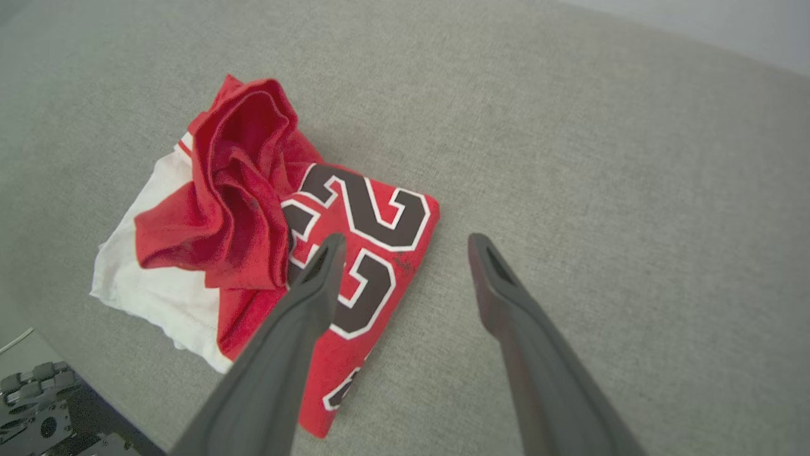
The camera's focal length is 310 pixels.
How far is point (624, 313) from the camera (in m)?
0.182
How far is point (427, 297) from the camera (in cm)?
19.3
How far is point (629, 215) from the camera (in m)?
0.204
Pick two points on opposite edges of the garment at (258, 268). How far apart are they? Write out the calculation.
Real size ≈ 13.5 cm
Edges: (204, 355), (324, 164)
Apparent size = √((324 − 204)² + (355 − 164)²) = 226 px
